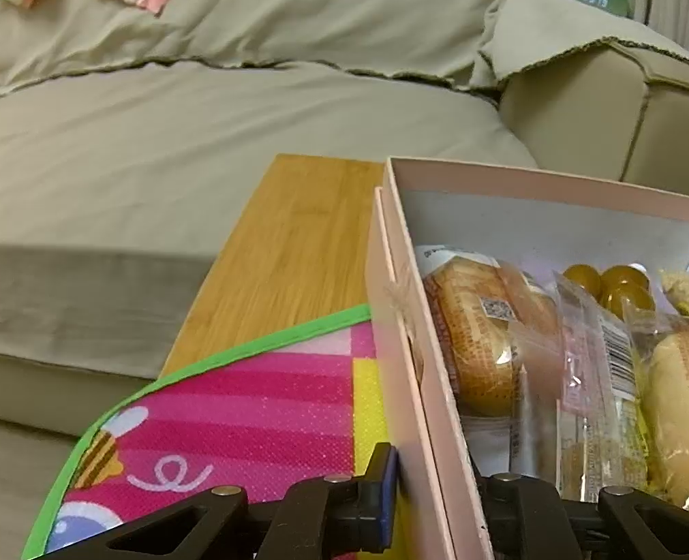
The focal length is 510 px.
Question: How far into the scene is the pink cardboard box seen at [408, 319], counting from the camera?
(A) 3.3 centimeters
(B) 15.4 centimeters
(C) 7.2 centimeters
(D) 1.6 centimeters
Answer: B

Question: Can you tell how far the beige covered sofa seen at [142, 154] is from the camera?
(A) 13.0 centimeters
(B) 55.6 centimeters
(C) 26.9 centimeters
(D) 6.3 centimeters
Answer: B

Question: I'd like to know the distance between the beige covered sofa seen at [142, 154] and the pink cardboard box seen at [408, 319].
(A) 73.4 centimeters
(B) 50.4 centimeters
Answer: B

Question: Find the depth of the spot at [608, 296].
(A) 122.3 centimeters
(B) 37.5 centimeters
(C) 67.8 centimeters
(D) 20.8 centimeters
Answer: D

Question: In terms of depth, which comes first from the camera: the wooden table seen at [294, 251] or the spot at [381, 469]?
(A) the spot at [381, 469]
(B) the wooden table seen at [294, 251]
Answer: A

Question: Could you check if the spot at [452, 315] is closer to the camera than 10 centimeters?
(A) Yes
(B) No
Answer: B

